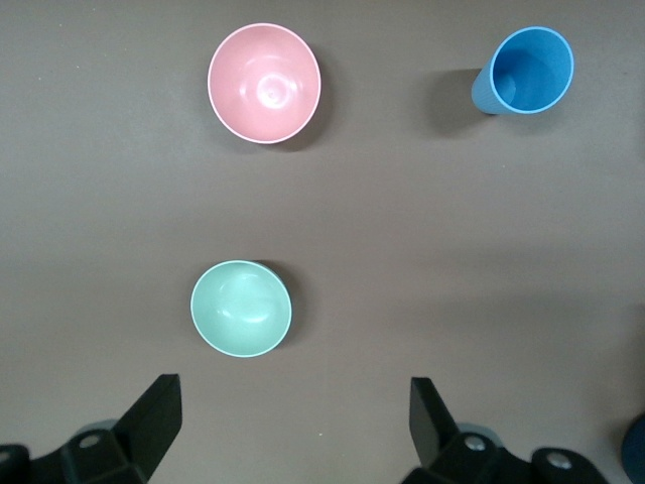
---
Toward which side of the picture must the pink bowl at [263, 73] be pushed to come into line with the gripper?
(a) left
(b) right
(b) right
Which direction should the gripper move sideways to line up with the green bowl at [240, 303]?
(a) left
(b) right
(a) left
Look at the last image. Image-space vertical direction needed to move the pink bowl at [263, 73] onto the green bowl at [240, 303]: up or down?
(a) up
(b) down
(b) down
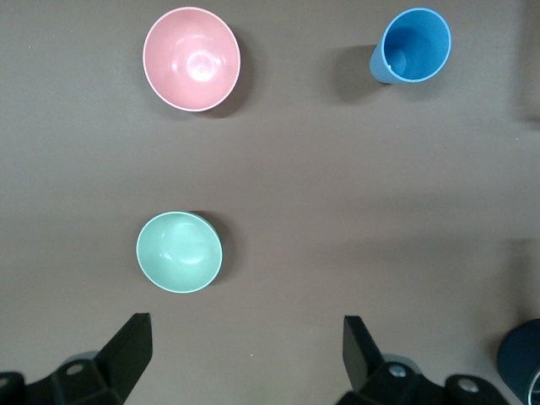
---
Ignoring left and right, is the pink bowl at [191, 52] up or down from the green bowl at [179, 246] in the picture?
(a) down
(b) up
(b) up
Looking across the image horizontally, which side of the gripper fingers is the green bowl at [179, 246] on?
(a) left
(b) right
(a) left
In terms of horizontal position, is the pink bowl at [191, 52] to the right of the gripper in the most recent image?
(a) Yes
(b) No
(b) No
